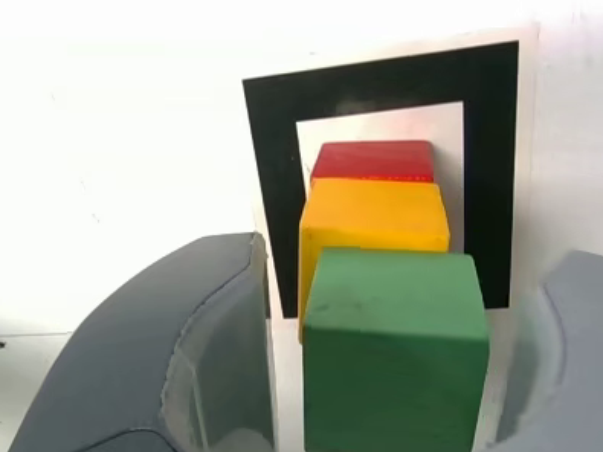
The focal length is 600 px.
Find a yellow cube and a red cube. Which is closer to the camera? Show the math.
Yellow cube: pixel (371, 216), depth: about 16.8 cm
Red cube: pixel (371, 161), depth: about 20.7 cm
Compare the depths: 16.8 < 20.7
Closer to the camera: yellow cube
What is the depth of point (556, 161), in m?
0.217
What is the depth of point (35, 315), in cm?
30.1
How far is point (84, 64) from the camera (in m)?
0.232
